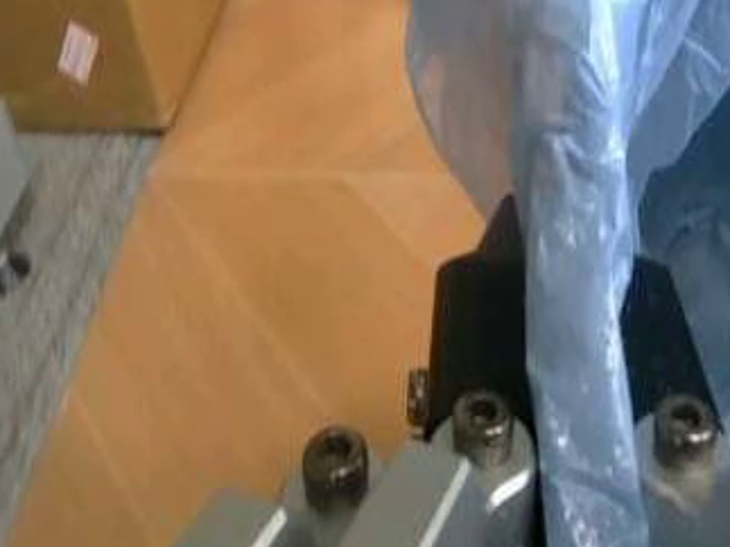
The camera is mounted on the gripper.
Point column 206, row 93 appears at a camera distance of 33.6 inches.
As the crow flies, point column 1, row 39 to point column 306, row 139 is 12.0 inches.
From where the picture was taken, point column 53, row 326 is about 27.2 inches away.
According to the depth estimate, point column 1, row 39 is 30.9 inches from the camera.
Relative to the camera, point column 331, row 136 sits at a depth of 31.2 inches.
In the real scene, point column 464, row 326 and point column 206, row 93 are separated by 30.9 inches, point to point.
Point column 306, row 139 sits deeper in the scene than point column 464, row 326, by 27.0 inches.
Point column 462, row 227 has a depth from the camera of 27.7 inches.
